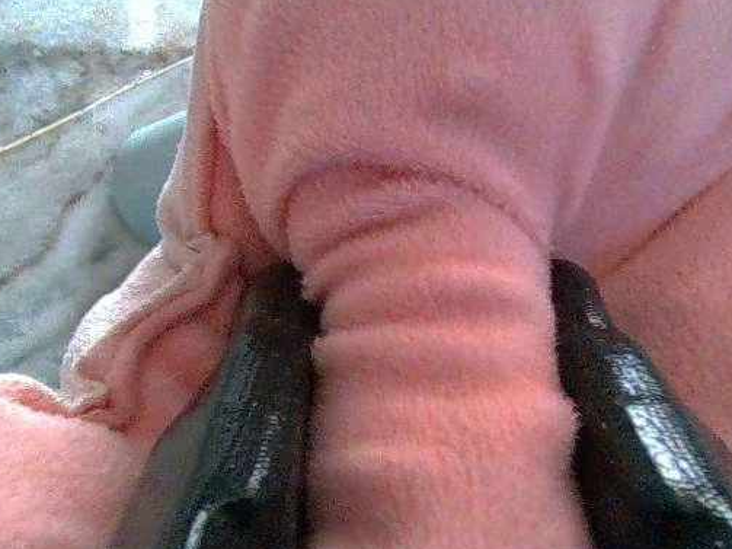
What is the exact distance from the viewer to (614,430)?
0.061m

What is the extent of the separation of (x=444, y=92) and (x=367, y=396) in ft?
0.118

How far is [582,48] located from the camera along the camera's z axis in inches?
3.04

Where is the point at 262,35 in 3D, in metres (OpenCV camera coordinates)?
(-0.013, -0.029, 0.073)

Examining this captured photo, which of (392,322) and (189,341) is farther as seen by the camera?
(189,341)

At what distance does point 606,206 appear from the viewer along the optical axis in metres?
0.092

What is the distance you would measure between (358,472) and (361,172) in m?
0.034

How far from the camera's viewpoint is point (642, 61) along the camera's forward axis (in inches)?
3.38

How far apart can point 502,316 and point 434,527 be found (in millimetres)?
23

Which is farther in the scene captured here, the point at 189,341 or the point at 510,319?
the point at 189,341

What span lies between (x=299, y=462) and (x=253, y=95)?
1.79 inches

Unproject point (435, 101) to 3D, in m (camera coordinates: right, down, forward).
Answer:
(0.008, -0.020, 0.069)

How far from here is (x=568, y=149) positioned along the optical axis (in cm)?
8.7

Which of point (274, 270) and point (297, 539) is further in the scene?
point (274, 270)

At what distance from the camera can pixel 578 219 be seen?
9.1cm

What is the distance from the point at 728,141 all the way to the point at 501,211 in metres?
0.049

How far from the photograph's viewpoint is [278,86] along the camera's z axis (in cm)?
7.5

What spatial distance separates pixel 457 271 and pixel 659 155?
0.048 metres

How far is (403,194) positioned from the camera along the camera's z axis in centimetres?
7.0

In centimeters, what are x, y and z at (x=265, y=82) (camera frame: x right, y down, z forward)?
(-1.3, -2.4, 7.5)

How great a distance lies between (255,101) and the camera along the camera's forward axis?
7.7 cm
